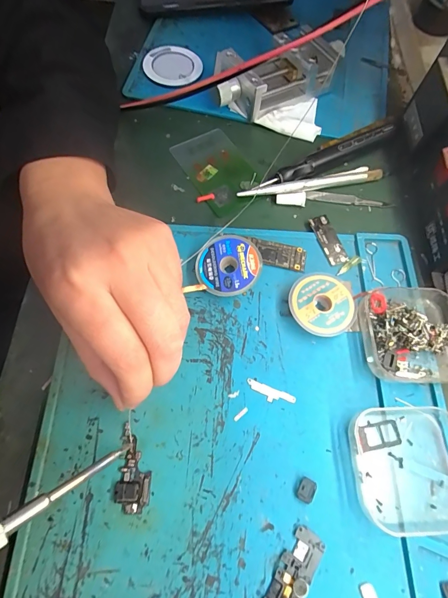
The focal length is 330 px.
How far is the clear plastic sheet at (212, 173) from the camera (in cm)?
28.3
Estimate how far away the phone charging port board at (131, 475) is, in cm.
18.9
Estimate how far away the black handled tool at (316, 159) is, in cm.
28.1
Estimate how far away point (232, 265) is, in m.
0.23
